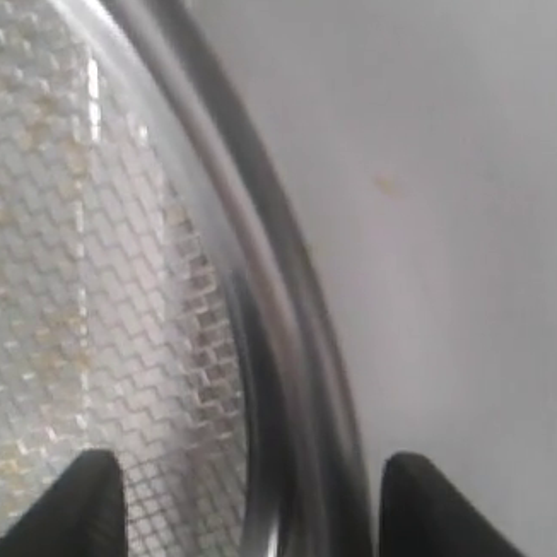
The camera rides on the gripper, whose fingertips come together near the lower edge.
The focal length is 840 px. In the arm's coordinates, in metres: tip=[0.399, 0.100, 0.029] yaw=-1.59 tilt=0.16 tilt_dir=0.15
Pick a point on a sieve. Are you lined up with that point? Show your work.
Sieve: at (9, 248)
Spot straight below the gripper: (249, 541)
Gap right in the image ≈ -0.036 m
Gap up in the image ≈ 0.039 m
Image right, in the arm's axes = (cos(yaw), sin(yaw)) = (cos(-1.59), sin(-1.59)) = (-0.019, -1.000)
Image up, in the arm's axes = (-sin(yaw), cos(yaw)) = (1.000, -0.019)
Move = gap right × image right + gap up × image up = -0.036 × (-0.019, -1.000) + 0.039 × (1.000, -0.019) = (0.040, 0.035) m
Goal = tip + move = (0.399, 0.100) + (0.040, 0.035) = (0.439, 0.135) m
Distance to move = √(0.040² + 0.035²) = 0.053 m
Lined up (within 0.02 m)? 0.053 ≥ 0.02, so no
